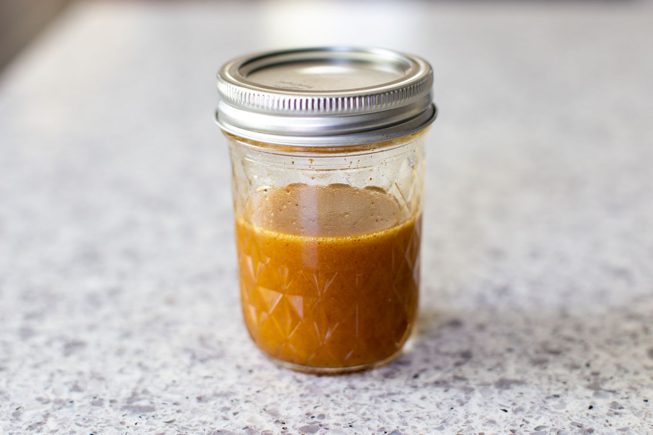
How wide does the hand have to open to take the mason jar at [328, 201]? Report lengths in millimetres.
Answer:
64
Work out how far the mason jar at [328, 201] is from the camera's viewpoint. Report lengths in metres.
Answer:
0.358
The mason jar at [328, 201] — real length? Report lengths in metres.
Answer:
0.111
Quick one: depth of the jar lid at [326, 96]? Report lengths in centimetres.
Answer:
33.7
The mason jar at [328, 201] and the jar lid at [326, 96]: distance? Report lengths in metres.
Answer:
0.039
